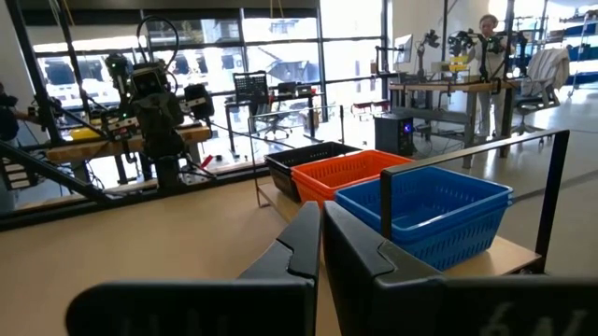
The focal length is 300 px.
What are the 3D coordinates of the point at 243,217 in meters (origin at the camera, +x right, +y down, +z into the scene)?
(-0.103, 0.093, 0.576)

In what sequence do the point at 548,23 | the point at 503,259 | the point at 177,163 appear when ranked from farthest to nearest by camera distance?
the point at 548,23 > the point at 177,163 > the point at 503,259

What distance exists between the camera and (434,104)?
3701 mm

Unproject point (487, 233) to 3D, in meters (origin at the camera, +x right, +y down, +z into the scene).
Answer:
(0.212, 0.073, 0.337)

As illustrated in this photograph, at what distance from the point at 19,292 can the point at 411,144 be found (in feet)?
11.358

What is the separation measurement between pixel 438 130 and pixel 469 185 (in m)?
3.614

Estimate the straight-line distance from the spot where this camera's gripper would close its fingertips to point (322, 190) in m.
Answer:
0.281

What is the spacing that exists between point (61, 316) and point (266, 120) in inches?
123.84

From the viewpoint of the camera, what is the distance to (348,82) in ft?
12.872

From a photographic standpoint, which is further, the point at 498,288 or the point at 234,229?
the point at 234,229

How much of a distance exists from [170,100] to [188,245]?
0.814ft

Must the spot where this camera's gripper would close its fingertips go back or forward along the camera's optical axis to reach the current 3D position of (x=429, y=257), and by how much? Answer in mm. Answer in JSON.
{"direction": "forward", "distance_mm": 184}

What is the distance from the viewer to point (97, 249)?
49.3 cm

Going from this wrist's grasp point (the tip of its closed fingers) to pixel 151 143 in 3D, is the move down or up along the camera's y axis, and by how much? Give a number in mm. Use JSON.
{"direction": "up", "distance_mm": 74}

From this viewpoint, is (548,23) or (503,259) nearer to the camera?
(503,259)

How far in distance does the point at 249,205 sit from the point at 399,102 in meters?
3.554

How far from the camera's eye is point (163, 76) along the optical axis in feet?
1.781

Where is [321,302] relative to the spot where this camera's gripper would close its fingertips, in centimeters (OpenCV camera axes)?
(1.8, 13.9, 24.6)

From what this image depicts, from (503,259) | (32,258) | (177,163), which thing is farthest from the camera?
(177,163)

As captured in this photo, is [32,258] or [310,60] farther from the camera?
[310,60]

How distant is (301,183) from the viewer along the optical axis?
1.477 ft

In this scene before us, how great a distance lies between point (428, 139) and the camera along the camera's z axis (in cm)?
352.7

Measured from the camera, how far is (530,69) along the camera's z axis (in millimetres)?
3202

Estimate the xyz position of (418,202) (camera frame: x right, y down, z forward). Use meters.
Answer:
(0.171, 0.047, 0.430)

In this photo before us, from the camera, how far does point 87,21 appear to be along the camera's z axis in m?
2.699

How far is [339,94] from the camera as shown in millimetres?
3906

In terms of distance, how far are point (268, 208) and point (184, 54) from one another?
10.267 feet
